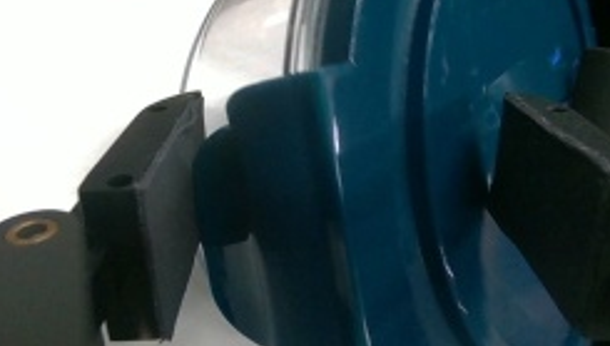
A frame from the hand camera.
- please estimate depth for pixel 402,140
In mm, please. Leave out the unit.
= 93
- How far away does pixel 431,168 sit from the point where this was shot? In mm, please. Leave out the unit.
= 98
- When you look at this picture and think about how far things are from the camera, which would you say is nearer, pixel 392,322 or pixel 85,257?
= pixel 85,257
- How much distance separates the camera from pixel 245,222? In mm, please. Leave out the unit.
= 98
